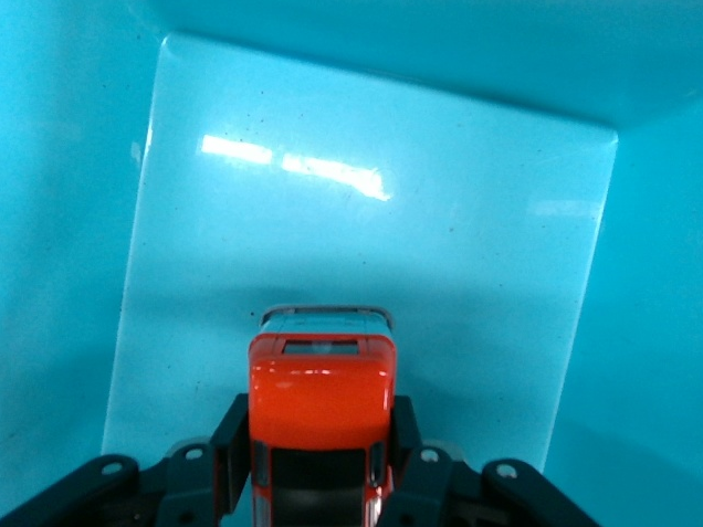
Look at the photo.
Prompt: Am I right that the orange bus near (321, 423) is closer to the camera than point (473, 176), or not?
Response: yes

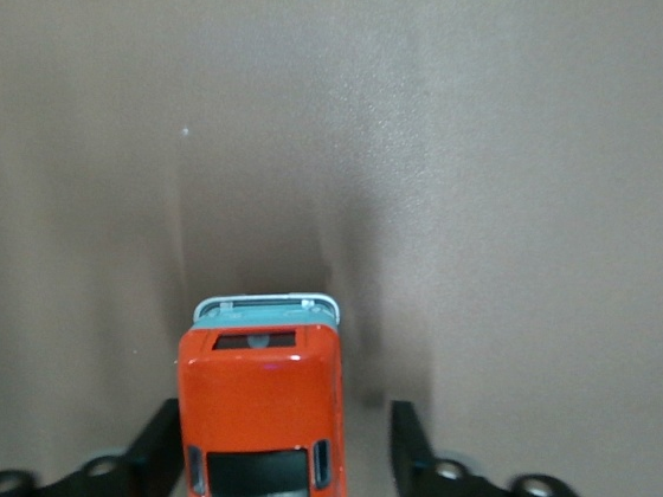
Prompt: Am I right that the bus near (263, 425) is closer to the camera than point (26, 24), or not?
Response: yes

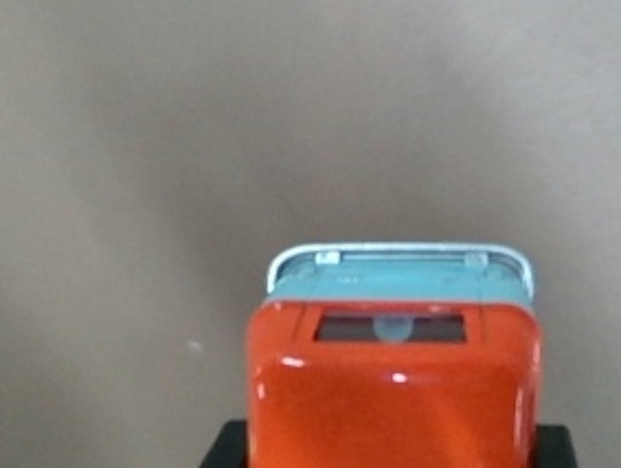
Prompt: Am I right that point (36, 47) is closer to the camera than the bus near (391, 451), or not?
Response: no

